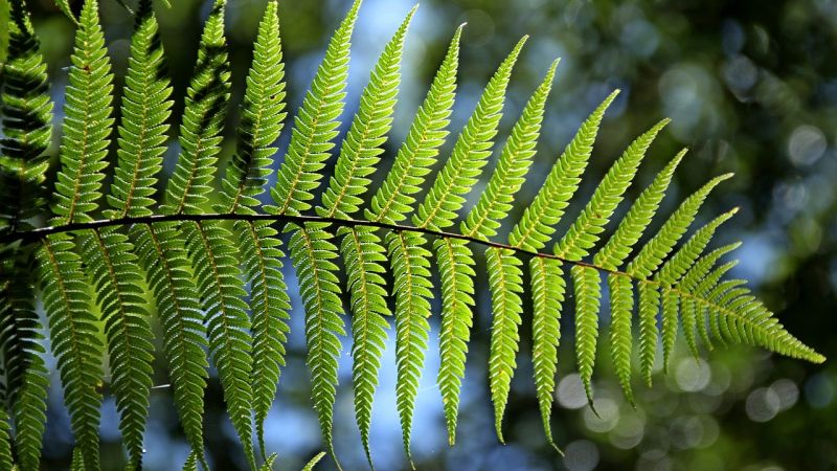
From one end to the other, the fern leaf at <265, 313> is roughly 175 mm.
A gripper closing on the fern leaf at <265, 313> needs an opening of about 27 mm.
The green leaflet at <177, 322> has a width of 30 mm.
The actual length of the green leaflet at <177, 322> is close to 185 mm.
